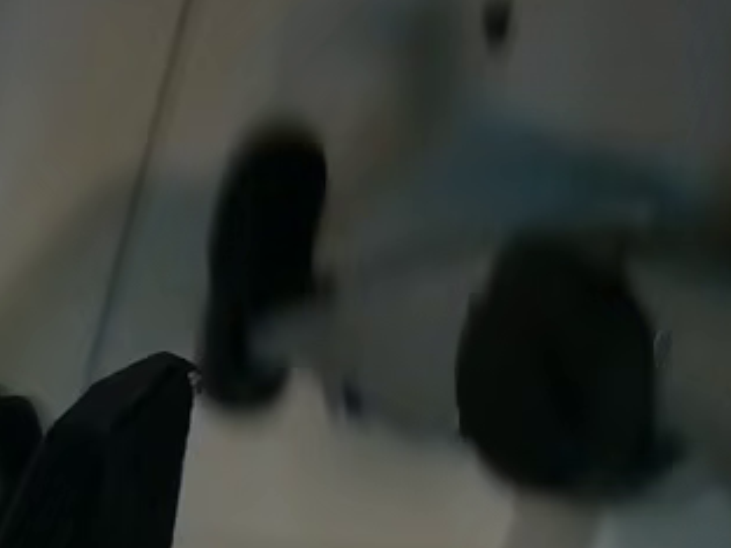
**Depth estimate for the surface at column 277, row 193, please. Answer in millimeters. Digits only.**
581

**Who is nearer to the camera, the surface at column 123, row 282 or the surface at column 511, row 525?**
surface at column 123, row 282

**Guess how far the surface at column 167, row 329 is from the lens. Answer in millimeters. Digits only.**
597

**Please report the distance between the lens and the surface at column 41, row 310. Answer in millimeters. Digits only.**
566

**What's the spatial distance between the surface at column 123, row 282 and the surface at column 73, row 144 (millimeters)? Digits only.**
87

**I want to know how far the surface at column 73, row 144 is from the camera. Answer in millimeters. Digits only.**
555

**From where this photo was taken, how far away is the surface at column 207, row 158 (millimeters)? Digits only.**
586

